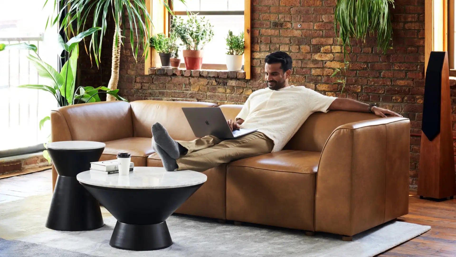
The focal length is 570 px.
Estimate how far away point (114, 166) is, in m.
3.182
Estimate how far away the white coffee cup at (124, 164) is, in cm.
313.3
